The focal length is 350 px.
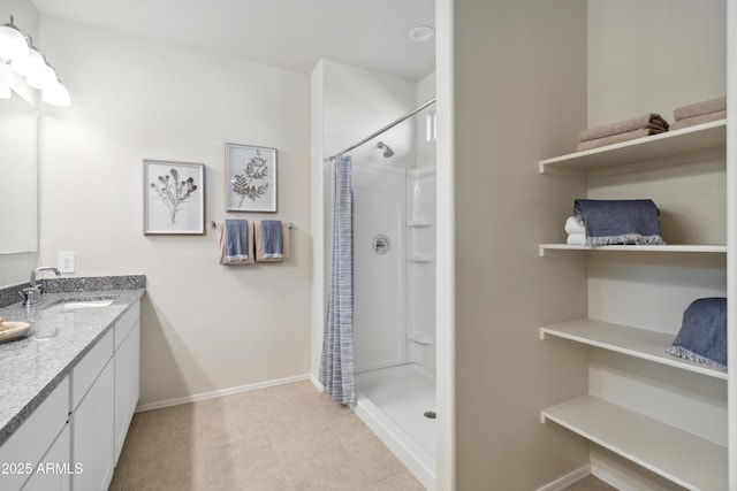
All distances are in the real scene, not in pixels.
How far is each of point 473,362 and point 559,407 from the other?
62 centimetres

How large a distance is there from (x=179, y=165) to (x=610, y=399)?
122 inches

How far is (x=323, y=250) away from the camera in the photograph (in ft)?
9.32

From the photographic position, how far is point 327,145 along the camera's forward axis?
2.80m

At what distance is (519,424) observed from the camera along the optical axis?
1.60 meters

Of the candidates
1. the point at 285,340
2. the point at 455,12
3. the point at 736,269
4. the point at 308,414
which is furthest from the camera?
the point at 285,340

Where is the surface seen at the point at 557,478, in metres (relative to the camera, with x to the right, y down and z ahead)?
(0.95, 1.17, 1.73)

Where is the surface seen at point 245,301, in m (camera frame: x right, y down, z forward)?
(-1.01, 0.46, 2.83)

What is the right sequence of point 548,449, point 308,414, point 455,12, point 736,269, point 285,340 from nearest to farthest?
1. point 736,269
2. point 455,12
3. point 548,449
4. point 308,414
5. point 285,340

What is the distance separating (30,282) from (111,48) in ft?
5.44

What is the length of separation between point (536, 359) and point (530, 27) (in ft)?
5.22

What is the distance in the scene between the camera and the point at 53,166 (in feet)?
7.47

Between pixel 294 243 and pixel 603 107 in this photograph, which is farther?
pixel 294 243

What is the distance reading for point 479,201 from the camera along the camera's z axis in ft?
4.89

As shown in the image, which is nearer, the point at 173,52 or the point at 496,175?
the point at 496,175

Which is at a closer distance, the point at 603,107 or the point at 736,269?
the point at 736,269

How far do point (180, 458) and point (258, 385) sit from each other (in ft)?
3.02

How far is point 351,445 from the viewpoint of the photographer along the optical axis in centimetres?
210

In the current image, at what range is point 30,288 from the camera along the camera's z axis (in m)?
1.93

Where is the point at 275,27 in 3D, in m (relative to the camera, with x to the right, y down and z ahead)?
(-0.64, -1.51, 2.38)

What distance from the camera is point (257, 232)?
9.07 feet

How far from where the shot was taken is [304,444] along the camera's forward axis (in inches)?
83.1

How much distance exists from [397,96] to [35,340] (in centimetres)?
296
